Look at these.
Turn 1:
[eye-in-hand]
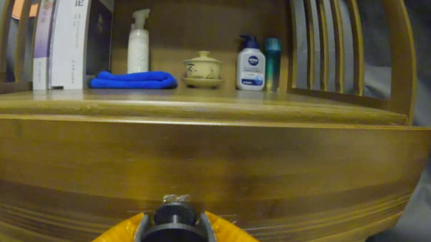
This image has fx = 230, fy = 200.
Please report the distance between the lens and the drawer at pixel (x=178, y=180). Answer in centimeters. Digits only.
14.7
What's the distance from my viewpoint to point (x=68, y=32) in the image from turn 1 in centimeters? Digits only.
29.9
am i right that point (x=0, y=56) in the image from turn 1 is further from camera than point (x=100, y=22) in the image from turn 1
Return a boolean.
false
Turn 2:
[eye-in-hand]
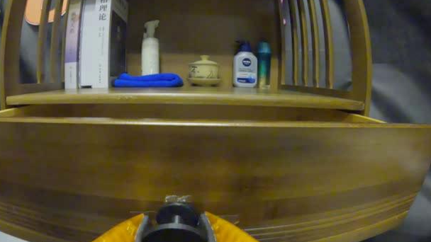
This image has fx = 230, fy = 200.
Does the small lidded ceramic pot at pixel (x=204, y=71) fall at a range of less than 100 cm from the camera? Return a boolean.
true
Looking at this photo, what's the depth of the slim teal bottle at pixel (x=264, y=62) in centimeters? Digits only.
59.6
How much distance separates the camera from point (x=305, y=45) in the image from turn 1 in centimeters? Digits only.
46.5
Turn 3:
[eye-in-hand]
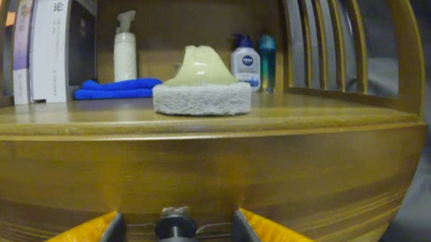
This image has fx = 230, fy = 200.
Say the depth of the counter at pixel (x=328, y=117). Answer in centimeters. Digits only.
15.7
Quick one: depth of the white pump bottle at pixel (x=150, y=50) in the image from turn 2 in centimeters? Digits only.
52.8
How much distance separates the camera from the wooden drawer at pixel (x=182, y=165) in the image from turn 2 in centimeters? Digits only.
13.7
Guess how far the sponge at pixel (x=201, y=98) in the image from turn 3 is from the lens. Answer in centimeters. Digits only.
15.3
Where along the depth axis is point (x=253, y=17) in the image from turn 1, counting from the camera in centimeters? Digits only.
49.9
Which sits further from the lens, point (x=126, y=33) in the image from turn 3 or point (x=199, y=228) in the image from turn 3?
point (x=126, y=33) in the image from turn 3
